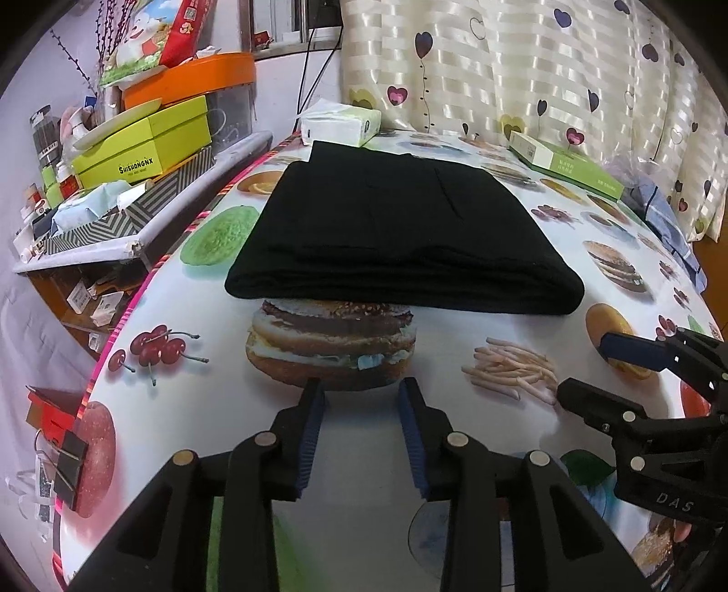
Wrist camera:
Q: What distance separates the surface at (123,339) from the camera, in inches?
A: Estimated at 6 inches.
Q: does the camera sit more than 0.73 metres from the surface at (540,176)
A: No
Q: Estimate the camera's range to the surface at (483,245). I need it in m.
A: Looks like 0.15 metres.
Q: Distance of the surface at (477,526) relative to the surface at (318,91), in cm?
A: 70 centimetres or so.
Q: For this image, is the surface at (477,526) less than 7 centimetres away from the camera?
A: Yes
